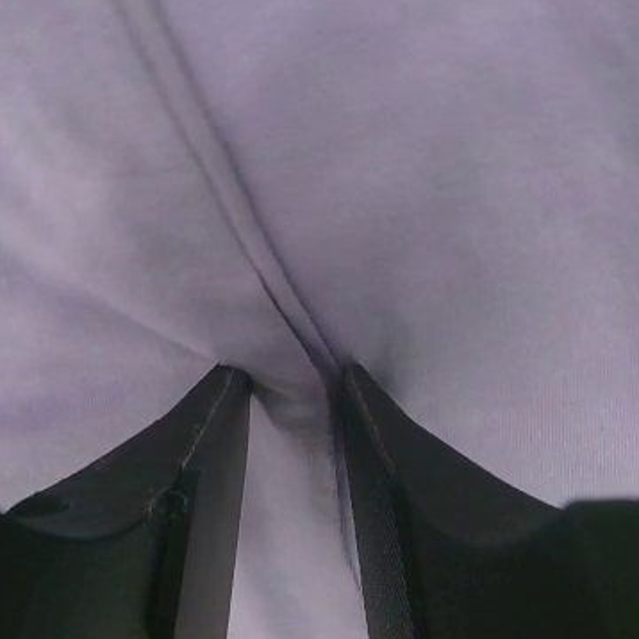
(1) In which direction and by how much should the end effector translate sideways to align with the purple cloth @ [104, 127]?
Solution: 3.4 cm to the left.
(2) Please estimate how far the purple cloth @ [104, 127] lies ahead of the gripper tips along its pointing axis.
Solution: 2.2 cm.
